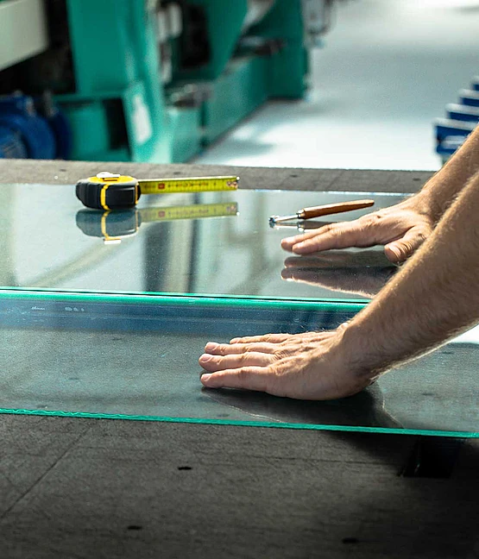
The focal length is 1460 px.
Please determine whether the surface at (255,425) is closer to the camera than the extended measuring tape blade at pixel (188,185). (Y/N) Y
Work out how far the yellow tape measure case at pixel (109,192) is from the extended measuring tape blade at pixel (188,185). around 0.12 m
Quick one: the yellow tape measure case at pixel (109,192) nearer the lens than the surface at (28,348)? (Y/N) N
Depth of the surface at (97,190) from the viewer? around 1.69 m
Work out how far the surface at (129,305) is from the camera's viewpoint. around 1.45 m
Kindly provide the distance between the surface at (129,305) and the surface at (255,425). around 0.25 m
